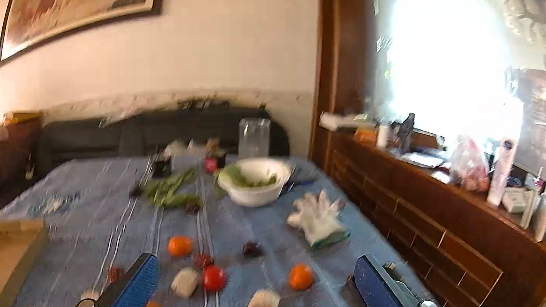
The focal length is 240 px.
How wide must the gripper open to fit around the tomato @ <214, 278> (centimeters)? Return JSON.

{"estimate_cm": 3.1}

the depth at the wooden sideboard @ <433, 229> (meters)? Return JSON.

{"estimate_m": 0.489}

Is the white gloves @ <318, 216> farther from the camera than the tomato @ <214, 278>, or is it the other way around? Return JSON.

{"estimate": "white gloves"}

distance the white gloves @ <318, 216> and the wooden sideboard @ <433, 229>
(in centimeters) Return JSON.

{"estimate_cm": 36.7}

